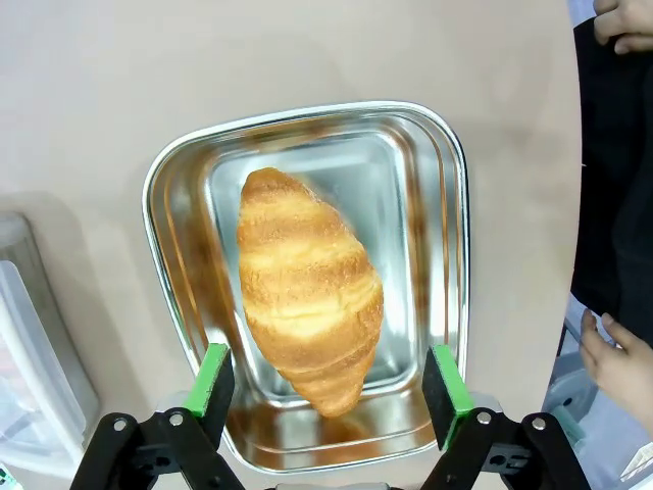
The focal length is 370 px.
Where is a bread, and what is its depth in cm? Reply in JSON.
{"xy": [311, 288], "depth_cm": 15.4}
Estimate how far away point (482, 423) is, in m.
0.086
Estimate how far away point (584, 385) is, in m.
0.884
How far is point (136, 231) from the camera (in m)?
0.189
